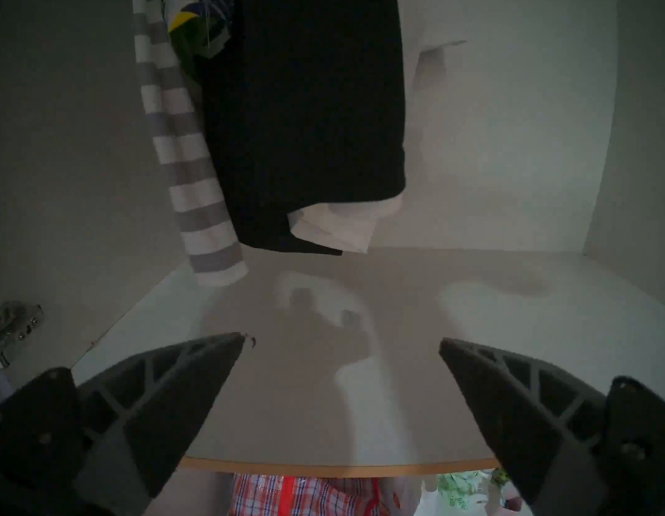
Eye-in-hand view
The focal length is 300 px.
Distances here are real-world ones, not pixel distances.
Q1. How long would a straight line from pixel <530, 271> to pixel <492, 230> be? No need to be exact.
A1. 0.13 m

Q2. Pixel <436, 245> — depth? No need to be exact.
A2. 0.69 m

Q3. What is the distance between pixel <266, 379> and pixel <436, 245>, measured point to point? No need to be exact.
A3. 0.51 m

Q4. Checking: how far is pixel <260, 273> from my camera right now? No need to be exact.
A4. 0.57 m

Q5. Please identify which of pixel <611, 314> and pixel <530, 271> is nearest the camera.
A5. Pixel <611, 314>

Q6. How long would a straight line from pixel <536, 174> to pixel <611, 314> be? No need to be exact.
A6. 0.34 m

